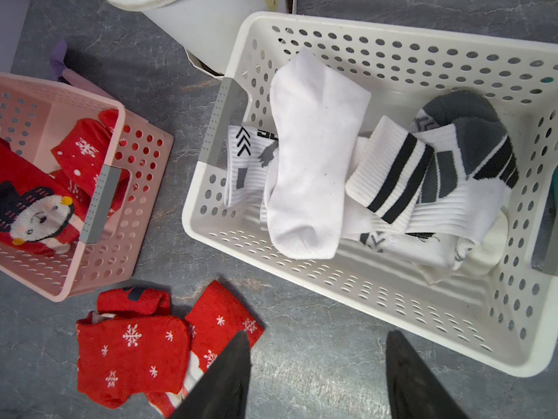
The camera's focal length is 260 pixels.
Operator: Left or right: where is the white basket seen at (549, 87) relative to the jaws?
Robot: right
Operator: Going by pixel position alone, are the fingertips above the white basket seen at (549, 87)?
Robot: no
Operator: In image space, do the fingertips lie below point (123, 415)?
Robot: no
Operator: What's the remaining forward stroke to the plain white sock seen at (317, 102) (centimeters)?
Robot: 18.2
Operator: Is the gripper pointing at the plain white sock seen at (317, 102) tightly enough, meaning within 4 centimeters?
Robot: no
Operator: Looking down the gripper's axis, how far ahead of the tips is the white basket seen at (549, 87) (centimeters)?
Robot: 16.1
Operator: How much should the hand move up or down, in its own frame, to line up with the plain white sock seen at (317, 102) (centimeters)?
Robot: 5.7 up
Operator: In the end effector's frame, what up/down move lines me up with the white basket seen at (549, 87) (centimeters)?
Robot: 7.0 up
